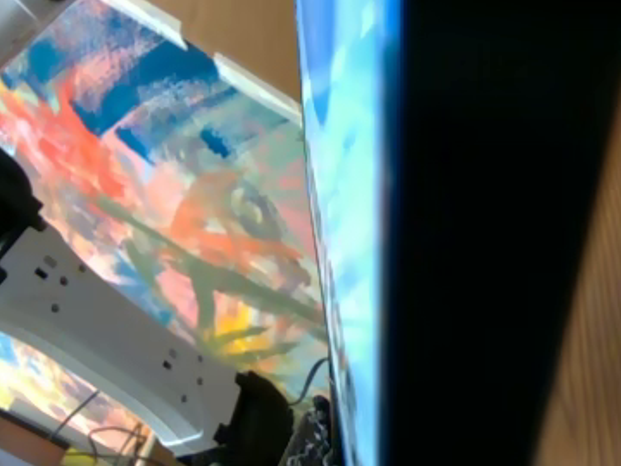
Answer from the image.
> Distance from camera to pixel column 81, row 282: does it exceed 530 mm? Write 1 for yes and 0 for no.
0
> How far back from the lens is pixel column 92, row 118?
around 1028 mm
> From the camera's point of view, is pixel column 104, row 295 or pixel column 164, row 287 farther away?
pixel column 164, row 287
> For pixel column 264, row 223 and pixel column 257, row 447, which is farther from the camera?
pixel column 264, row 223
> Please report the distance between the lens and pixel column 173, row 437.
around 400 mm
